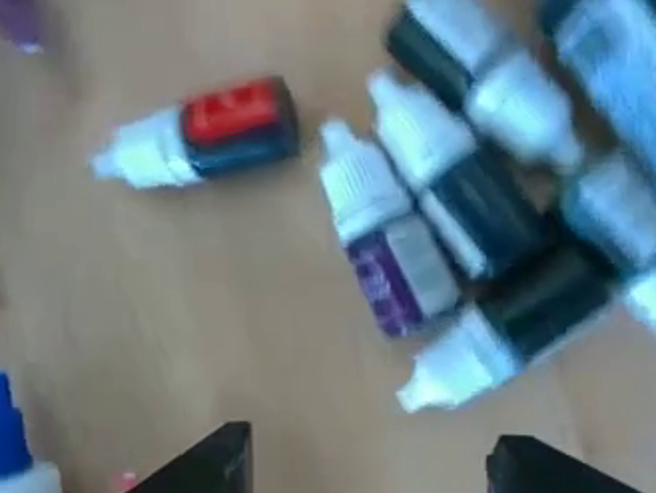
Which direction, left or right from the camera's perspective, does the small white-capped bottle at <455, 46> travel if someone pushes it directly toward the red-labelled bottle at <220, 134>?
left
When a scanner sweeps this picture from top to bottom, does it reach the small white-capped bottle at <455, 46> later than the white cap at <423, 134>?
no
If the hand sits mid-frame, which side of it, left or right, has more room to spare because of the red-labelled bottle at <220, 134>?
right
Does a band rising from the image's bottom edge touch the small white-capped bottle at <455, 46> before it touches the white cap at <423, 134>?
no
